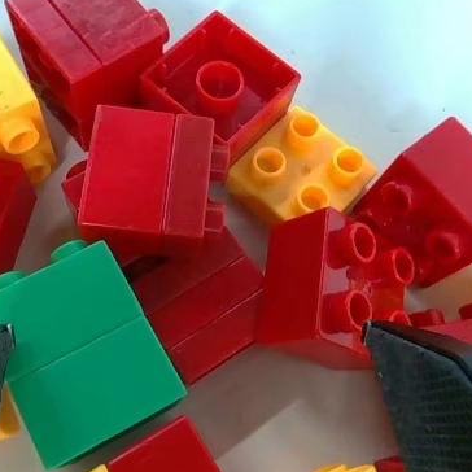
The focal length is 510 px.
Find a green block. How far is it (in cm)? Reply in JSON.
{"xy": [118, 381], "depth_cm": 10.2}
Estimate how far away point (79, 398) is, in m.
0.101
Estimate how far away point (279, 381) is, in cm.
13.1
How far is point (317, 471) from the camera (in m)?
0.124
